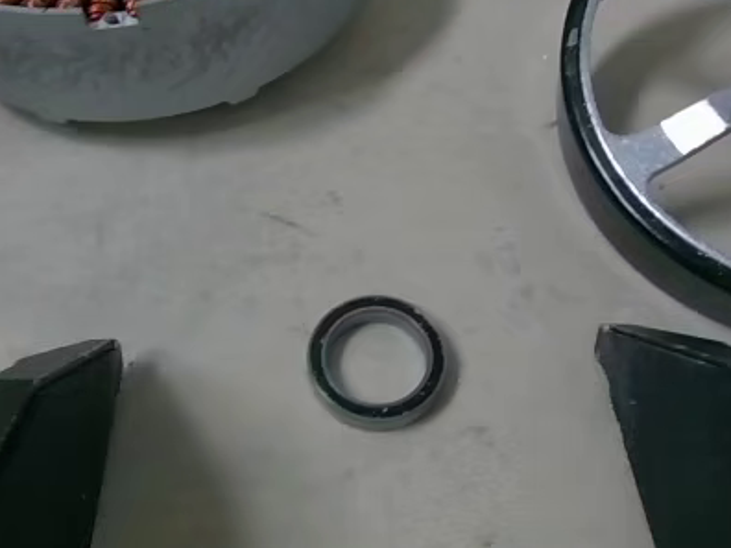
Could you tell me how far apart point (x=408, y=10) and point (x=218, y=375) really are, in mm?
roughly 82 millimetres
Looking at this photo, is point (x=331, y=262) farther from the camera than point (x=89, y=410)?
Yes.
Would you say point (x=251, y=218) lies more than 50 millimetres from where the camera is?
Yes.
Guess how far point (x=349, y=333) is from the lens. (in mm)
Roughly 109 millimetres from the viewpoint.
i need the depth for point (x=408, y=10)
(in mm)
143 millimetres from the camera.
What's the distance to point (x=218, y=375) from the camera position, in mm?
Close to 105 millimetres.
What distance is point (x=652, y=235) from the camera at, in mm?
104 millimetres, roughly.
How far is it from point (x=652, y=235) over to point (x=349, y=333), in mm?
approx 44 millimetres
